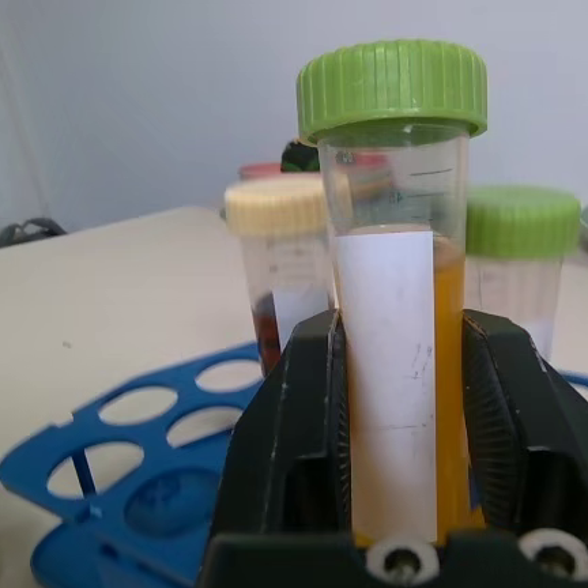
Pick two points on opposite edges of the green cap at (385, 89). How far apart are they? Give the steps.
True span ≈ 3.1 cm
Edge pixels: (297, 94), (486, 85)
Span in the image = √((486 - 297)² + (94 - 85)²) = 189 px
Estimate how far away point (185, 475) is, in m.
0.152
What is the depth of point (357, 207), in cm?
9.0
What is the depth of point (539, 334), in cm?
12.8
